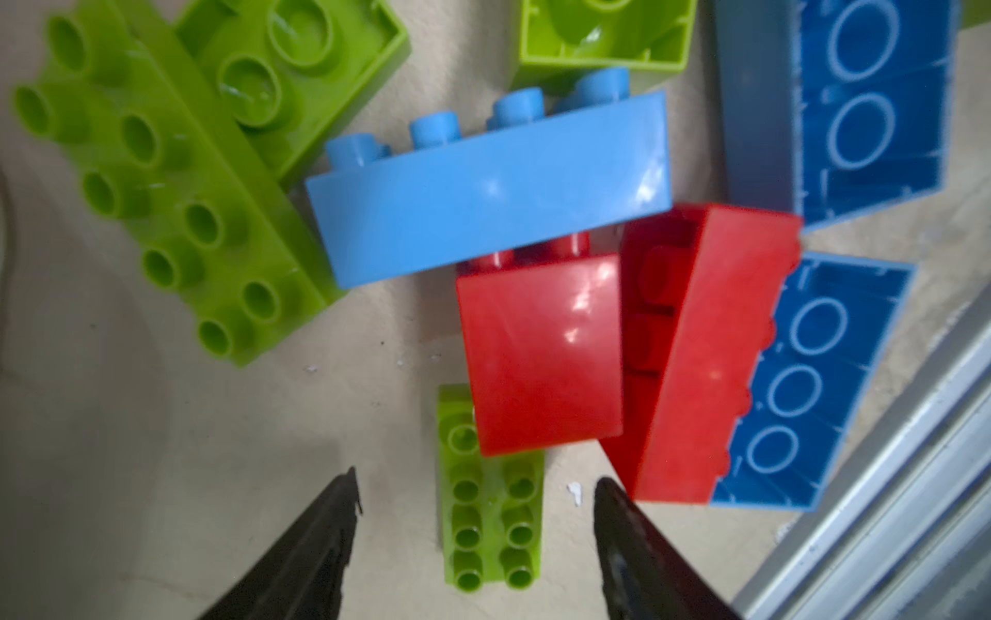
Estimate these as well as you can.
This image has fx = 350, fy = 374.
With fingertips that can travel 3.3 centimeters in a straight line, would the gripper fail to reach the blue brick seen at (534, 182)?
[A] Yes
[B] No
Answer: [A] Yes
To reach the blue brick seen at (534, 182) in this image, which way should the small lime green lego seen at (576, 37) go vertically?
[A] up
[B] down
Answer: [B] down
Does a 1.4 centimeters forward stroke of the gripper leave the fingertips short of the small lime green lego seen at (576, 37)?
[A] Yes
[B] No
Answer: [A] Yes
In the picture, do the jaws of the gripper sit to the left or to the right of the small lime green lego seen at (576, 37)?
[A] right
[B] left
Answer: [B] left
